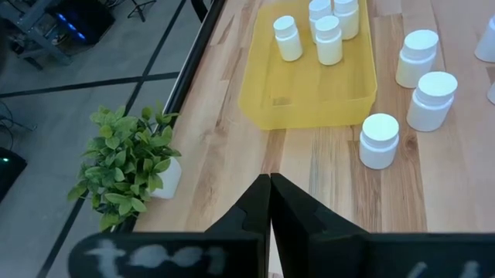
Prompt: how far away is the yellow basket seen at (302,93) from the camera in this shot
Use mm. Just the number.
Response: 420

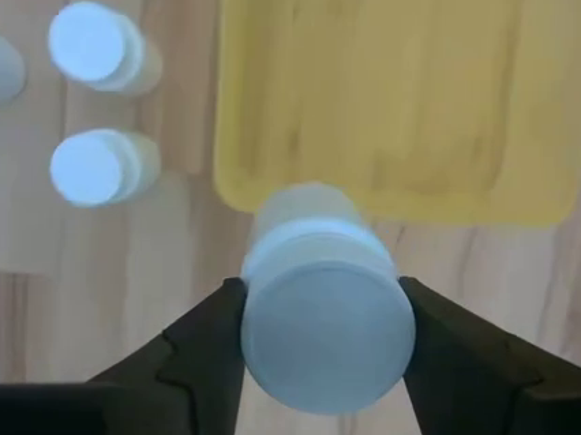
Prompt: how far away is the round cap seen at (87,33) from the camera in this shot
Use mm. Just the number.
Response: 203

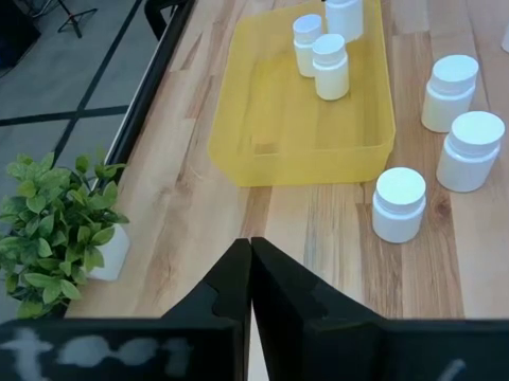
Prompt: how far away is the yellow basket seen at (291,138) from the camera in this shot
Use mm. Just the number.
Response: 426

